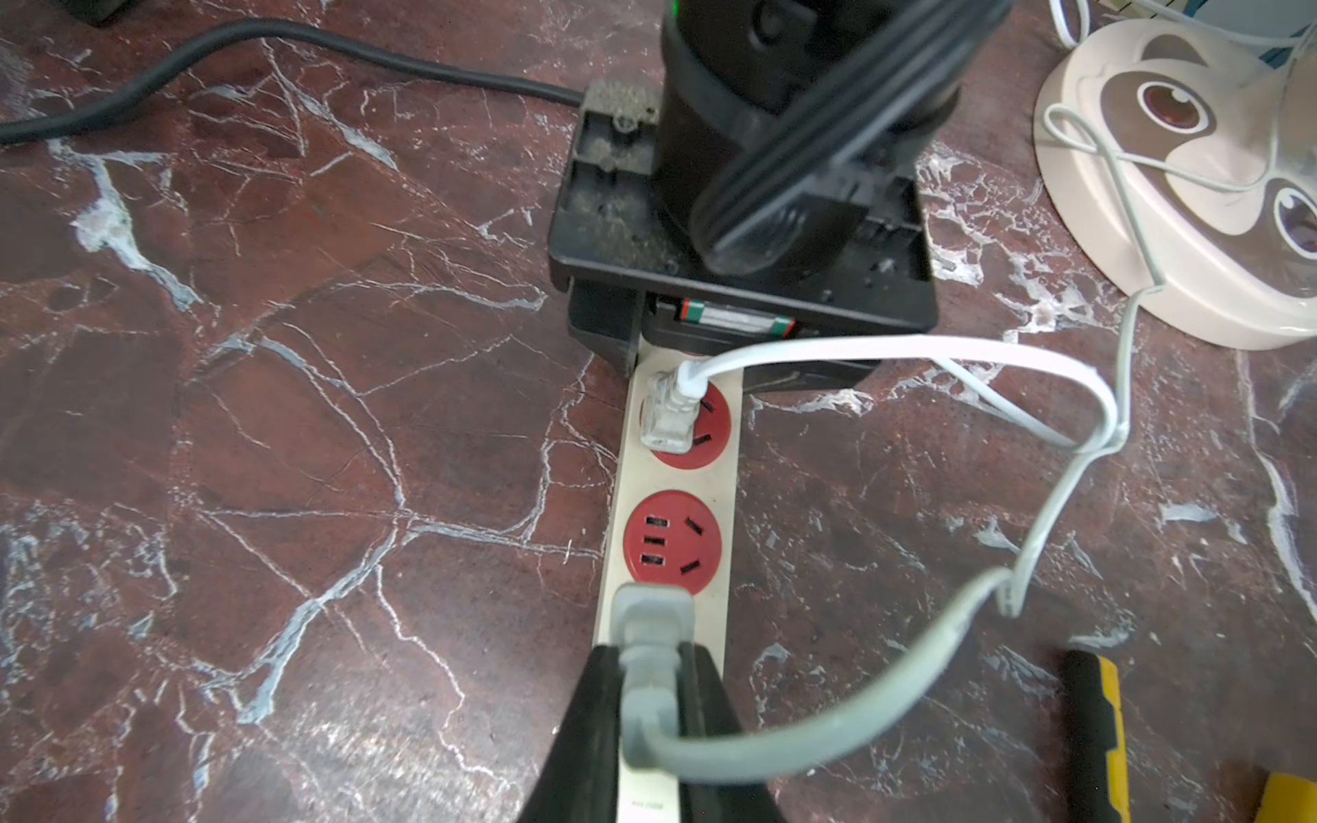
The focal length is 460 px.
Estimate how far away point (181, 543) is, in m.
0.178
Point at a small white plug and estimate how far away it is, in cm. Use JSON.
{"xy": [674, 396], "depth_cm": 15.5}
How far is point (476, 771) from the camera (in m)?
0.171
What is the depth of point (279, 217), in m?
0.217
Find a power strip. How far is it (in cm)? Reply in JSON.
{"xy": [647, 790], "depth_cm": 13.9}
